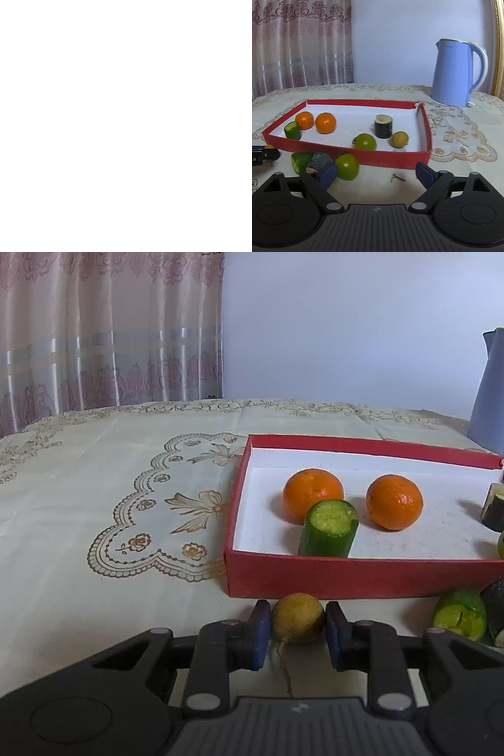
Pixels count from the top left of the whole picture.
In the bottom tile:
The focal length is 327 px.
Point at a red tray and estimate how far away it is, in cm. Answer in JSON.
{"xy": [409, 576], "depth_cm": 17.6}
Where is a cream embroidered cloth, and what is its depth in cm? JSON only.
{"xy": [90, 514], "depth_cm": 24.1}
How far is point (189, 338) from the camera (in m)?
1.056
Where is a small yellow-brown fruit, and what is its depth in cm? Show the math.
Pixel: (297, 617)
Opposite edges: (298, 592), (298, 643)
Apparent size = 643 - 592 = 51 px
Physical size ~ 2.4 cm
Depth = focal length * physical size / apparent size = 327 * 2.4 / 51 = 15.4 cm
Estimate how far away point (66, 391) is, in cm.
67.6
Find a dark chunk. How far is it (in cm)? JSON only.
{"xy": [501, 507], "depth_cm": 25.4}
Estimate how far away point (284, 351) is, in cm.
111.8
